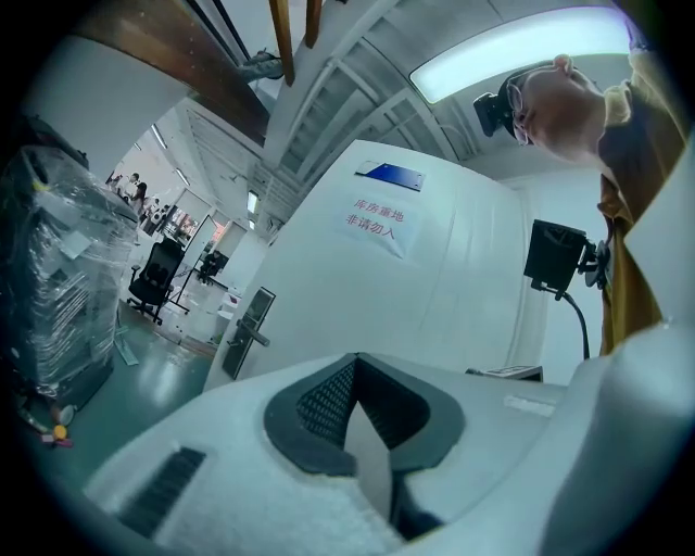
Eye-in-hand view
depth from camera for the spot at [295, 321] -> About 0.475 meters.
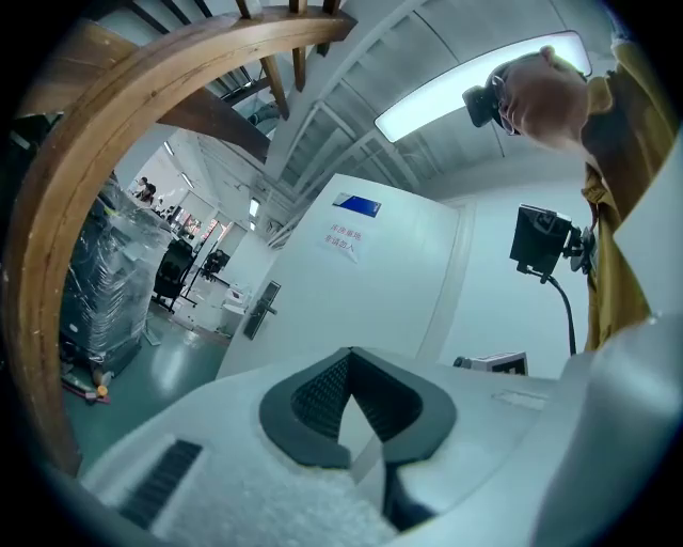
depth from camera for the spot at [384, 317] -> About 0.718 meters.
